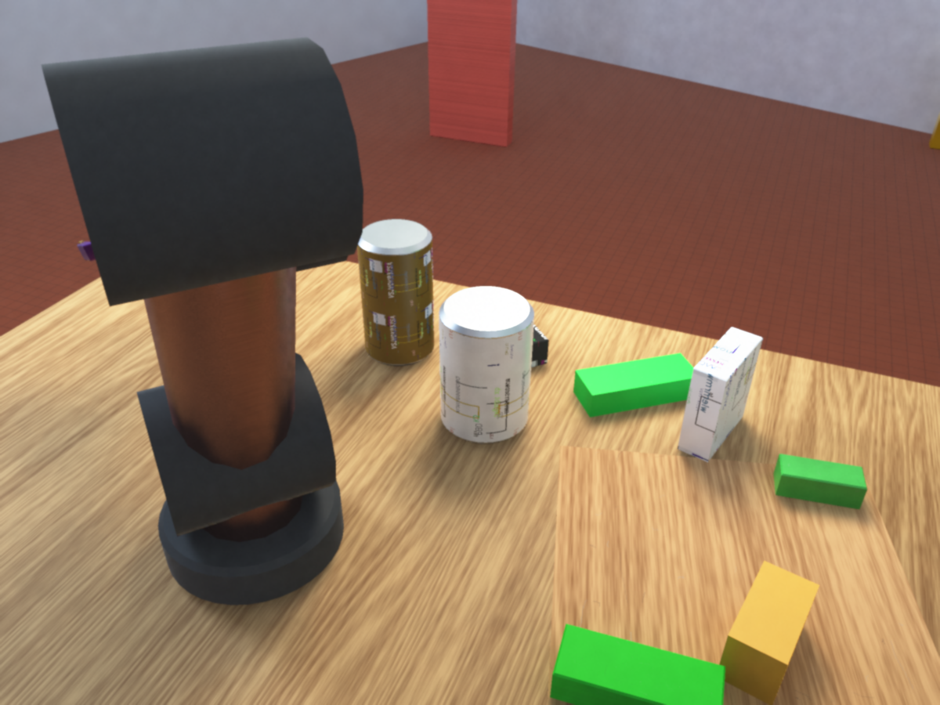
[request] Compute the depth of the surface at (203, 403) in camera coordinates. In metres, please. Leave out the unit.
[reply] 0.410
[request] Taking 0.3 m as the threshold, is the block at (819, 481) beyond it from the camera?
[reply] Yes
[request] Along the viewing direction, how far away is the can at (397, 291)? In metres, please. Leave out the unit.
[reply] 0.692
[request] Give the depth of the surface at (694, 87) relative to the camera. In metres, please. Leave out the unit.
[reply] 3.706
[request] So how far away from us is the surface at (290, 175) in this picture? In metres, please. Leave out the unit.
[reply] 0.299
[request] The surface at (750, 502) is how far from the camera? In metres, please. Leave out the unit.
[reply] 0.597
